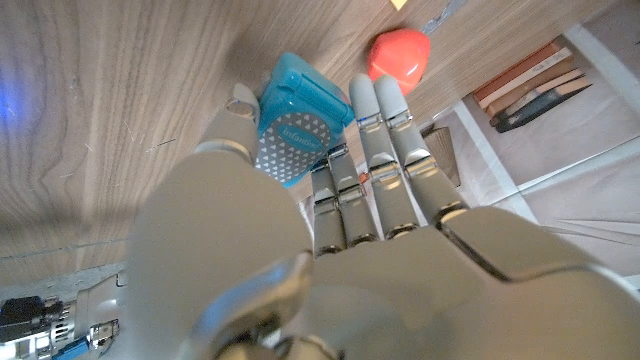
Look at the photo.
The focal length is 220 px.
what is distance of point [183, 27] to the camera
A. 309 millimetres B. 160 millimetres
B. 160 millimetres
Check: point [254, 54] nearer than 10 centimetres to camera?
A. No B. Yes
A. No
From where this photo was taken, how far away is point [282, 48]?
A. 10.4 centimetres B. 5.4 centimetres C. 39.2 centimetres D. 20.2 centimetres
D. 20.2 centimetres
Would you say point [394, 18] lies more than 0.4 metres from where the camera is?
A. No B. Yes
A. No
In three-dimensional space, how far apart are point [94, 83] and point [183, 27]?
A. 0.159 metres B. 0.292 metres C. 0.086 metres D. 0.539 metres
C. 0.086 metres
